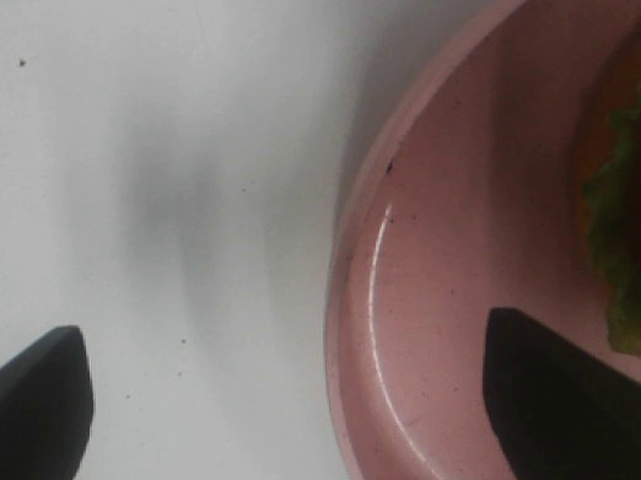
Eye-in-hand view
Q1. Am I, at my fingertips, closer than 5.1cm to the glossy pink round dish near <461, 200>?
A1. No.

